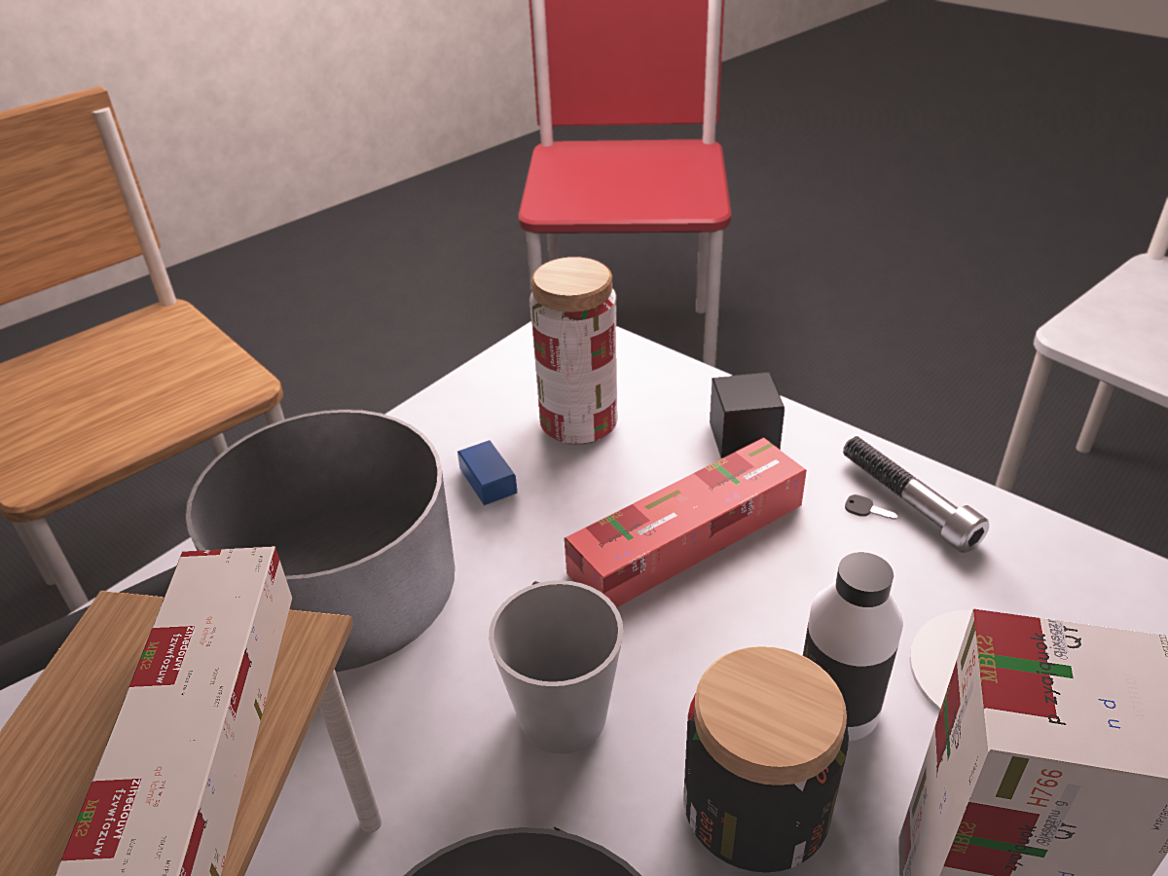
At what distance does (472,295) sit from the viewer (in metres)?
2.670

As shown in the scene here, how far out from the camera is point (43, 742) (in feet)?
1.403

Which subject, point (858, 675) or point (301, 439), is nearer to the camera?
point (858, 675)

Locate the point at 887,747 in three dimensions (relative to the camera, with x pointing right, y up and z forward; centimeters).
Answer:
(18.6, -18.9, 59.6)

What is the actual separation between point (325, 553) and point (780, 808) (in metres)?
0.396

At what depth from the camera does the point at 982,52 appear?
4.047 m

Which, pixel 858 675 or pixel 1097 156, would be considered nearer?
pixel 858 675

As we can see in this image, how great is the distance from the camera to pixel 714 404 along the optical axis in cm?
81.5

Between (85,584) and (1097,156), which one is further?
(1097,156)

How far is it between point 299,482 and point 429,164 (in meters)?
2.760

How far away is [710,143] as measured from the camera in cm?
226.6

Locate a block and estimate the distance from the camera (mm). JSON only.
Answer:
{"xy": [745, 412], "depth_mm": 781}

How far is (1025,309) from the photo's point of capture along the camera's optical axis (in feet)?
8.252

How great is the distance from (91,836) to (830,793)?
1.131 feet

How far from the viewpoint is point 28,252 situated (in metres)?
1.592

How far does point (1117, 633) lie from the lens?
41.3cm

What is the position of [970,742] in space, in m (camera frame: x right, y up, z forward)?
(0.160, -0.126, 0.402)

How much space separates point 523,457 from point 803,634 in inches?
11.03
